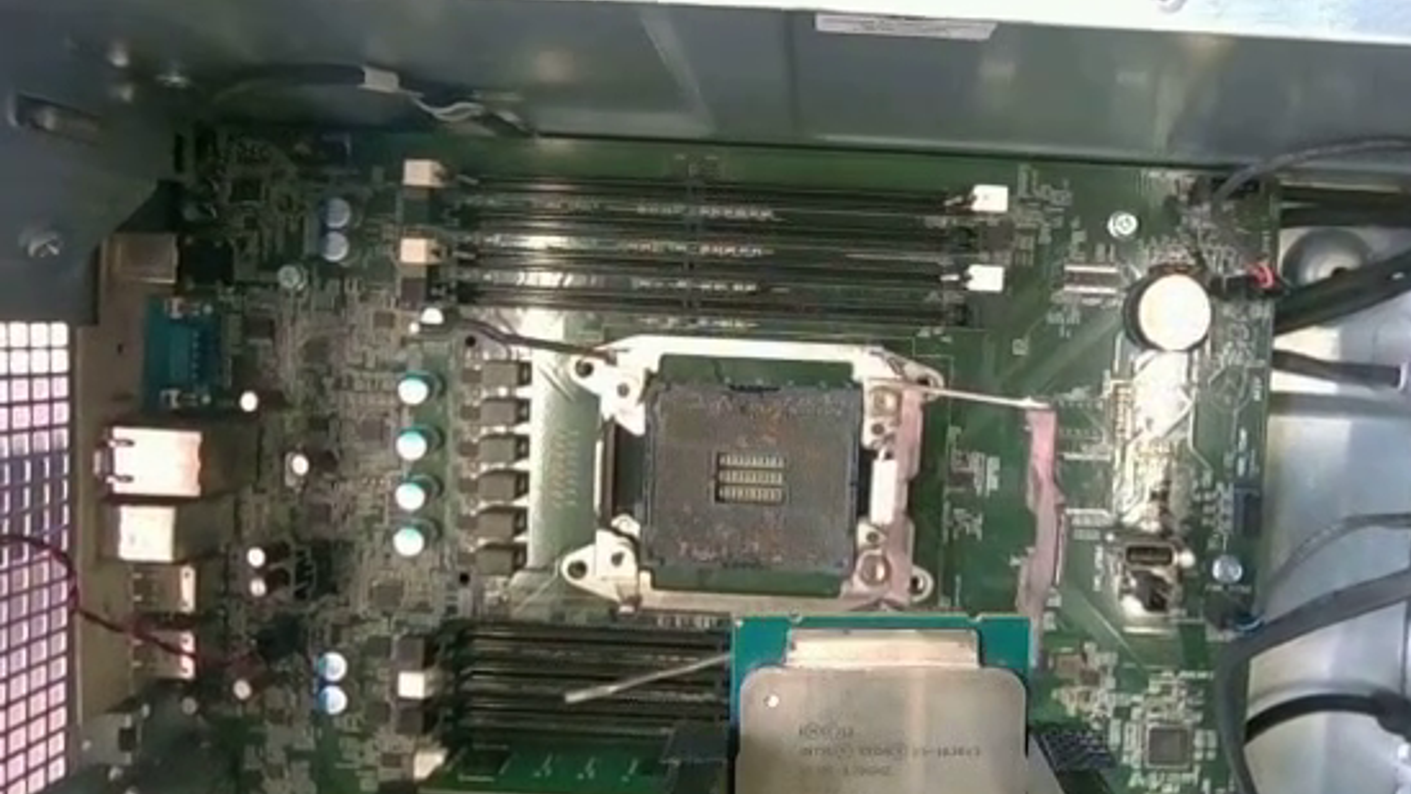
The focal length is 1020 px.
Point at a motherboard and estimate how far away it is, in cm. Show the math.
Location: (528, 417)
Edges: (111, 552), (1258, 552)
Span in pixels = 1258 − 111 = 1147 px
True span ≈ 30.6 cm
Depth = focal length × true span / span in pixels = 1020 × 30.6 / 1147 = 27.2 cm
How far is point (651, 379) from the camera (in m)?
0.282
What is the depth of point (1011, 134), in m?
0.259
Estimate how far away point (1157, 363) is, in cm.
28.5
